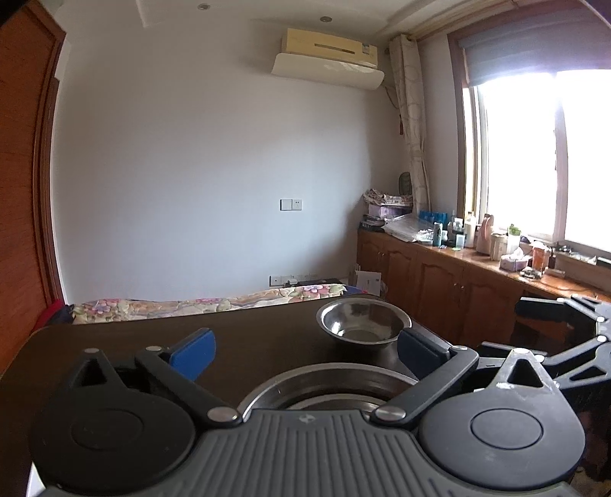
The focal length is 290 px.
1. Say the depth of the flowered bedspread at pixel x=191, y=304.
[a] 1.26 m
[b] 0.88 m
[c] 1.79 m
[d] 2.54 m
a
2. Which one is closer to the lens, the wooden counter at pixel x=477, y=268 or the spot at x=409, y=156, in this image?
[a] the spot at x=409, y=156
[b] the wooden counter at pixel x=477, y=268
b
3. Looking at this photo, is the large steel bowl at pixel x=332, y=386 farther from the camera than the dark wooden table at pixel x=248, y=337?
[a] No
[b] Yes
a
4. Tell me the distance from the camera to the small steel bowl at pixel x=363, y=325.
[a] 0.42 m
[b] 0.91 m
a
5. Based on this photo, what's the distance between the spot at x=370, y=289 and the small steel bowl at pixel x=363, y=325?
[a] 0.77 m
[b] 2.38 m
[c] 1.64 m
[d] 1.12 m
c
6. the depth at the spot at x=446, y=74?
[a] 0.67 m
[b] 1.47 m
b
